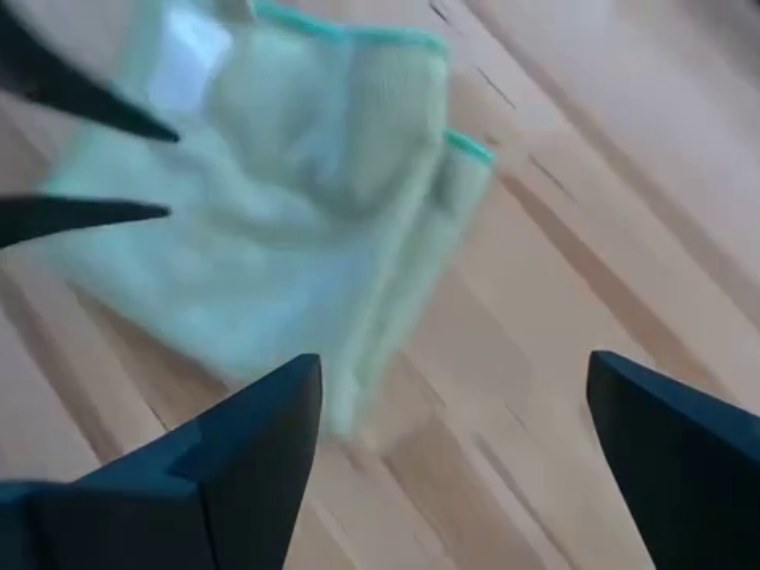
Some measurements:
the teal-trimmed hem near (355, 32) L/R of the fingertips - Left
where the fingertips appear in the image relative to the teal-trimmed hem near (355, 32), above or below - Below
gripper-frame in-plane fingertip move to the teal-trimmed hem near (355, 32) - 1 inch left / 3 inches up
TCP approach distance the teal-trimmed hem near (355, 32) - 8 inches
